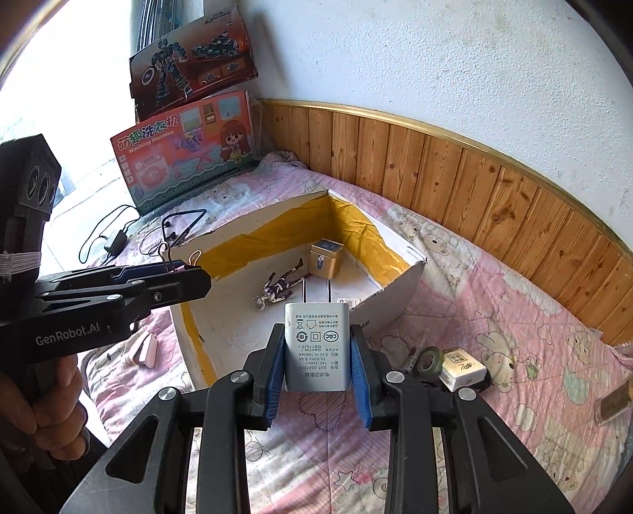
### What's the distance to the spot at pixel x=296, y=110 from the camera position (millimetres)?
Maybe 626 millimetres.

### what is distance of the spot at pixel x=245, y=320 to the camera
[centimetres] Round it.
Looks like 34 centimetres.

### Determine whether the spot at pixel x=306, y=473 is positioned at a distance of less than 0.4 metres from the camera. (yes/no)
yes

